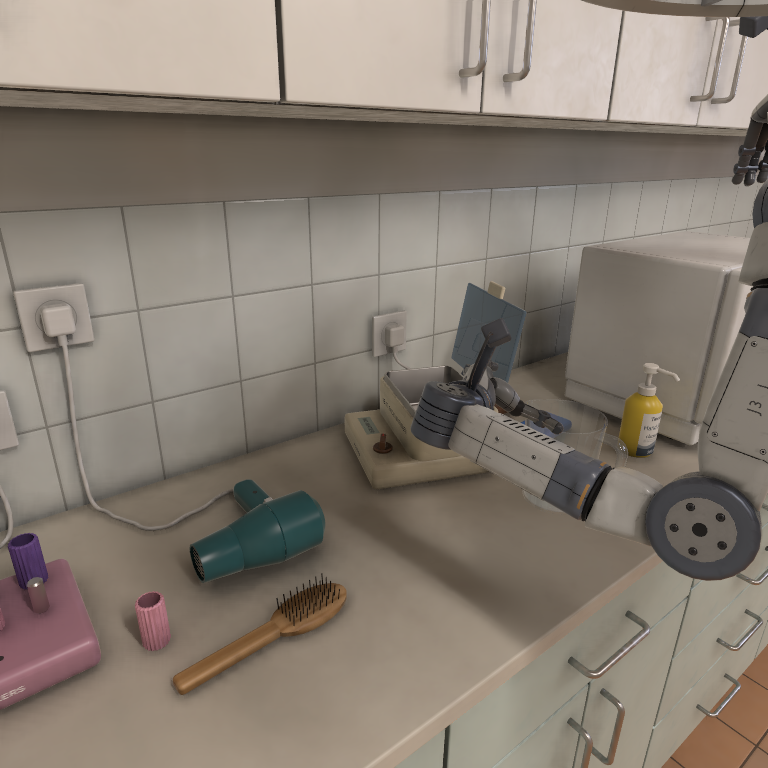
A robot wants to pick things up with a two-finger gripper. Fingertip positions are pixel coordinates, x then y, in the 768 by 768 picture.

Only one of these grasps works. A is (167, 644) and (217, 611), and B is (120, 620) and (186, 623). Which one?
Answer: B

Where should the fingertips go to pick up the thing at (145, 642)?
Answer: [[128, 630], [177, 614]]

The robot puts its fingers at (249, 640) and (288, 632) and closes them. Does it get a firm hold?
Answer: No

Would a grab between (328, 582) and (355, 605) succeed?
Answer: No

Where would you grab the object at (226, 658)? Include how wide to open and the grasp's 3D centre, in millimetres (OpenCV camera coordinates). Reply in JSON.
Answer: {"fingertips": [[257, 621], [281, 649]], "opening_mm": 53, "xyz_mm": [-131, 286, 652]}

